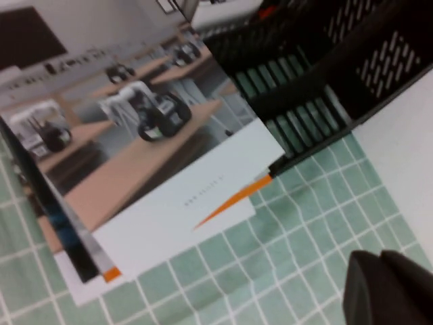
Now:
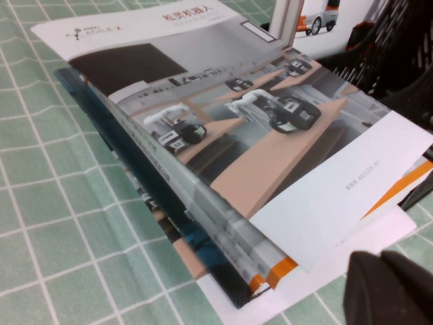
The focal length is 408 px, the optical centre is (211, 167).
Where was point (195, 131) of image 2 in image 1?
[60, 137]
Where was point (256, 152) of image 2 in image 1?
[115, 163]
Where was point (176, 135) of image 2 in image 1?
[41, 140]
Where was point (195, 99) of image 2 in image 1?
[68, 94]
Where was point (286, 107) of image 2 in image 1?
[160, 107]
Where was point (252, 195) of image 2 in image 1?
[99, 210]
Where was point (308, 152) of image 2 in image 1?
[164, 164]
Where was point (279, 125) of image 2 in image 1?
[146, 131]
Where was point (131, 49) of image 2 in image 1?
[11, 17]
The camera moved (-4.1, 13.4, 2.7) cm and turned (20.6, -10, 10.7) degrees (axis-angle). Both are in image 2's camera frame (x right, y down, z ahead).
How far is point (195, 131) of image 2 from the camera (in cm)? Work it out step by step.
Match in image 1: (60, 137)
Lens distortion: small
With the camera's turn undone = (60, 137) rotated by (-20.6, 10, -10.7) degrees = (143, 307)
Shift in y = 307 - 131 = 176 px
Pixels from centre = 307 - 167 = 140 px
Depth = (focal length · move down - pixels from centre · move ahead) / shift = (408 · 13.4 - 140 · 2.7) / 176 = (5467.2 - 378) / 176 = 5089.2 / 176 = 28.9 cm
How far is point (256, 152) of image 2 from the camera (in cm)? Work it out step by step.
Match in image 1: (115, 163)
Lens distortion: small
With the camera's turn undone = (115, 163) rotated by (-20.6, 10, -10.7) degrees = (199, 326)
Shift in y = 326 - 152 = 174 px
Pixels from centre = 326 - 167 = 159 px
Depth = (focal length · move down - pixels from centre · move ahead) / shift = (408 · 13.4 - 159 · 2.7) / 174 = (5467.2 - 429.3) / 174 = 5037.9 / 174 = 29.0 cm
